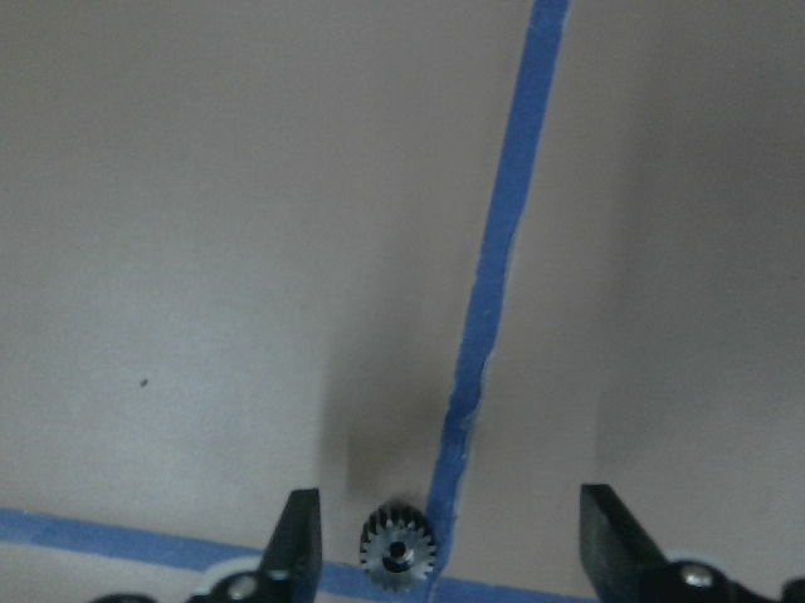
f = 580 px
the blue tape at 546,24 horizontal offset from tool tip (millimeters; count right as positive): 28
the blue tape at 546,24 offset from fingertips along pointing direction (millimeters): 19
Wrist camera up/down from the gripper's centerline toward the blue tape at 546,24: up
